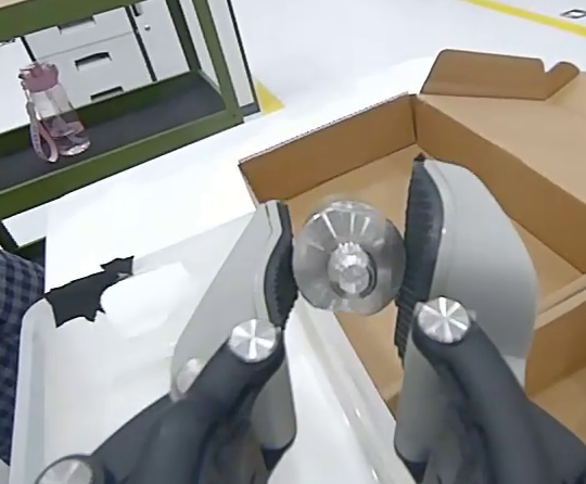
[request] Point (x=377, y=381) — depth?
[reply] 38.6 centimeters
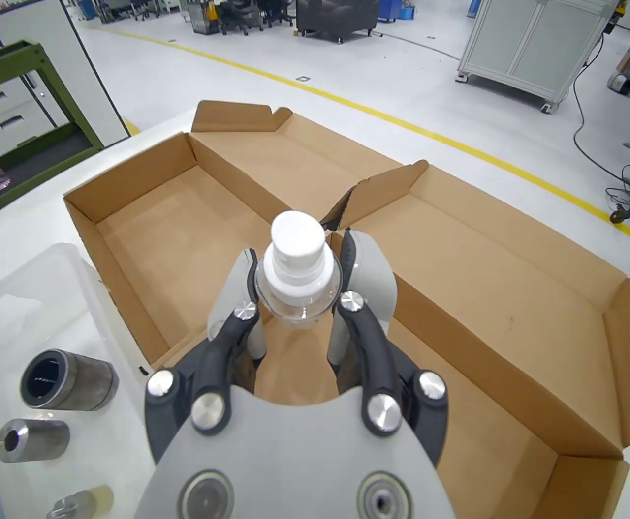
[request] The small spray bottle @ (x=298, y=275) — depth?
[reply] 8.5 centimeters
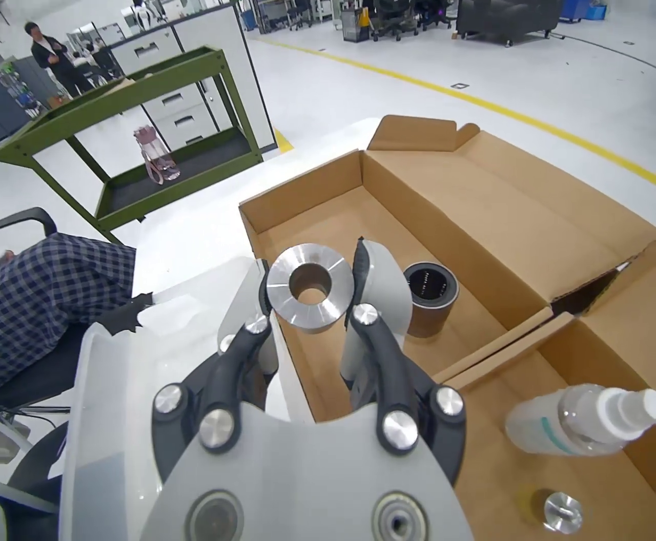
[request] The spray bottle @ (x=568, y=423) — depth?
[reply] 12.4 centimeters
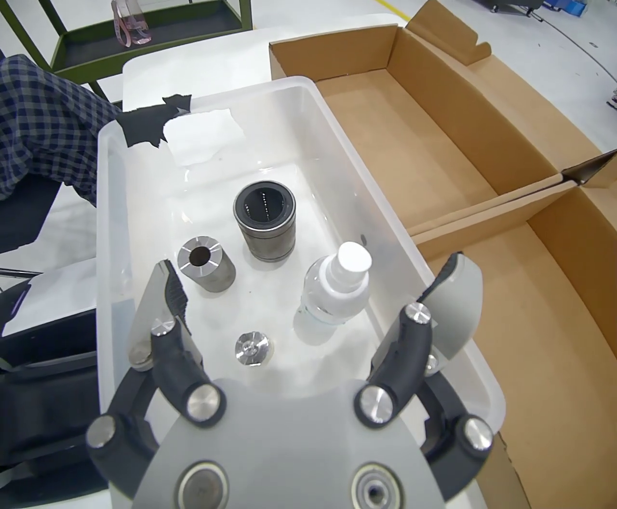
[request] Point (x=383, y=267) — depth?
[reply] 17.8 centimeters
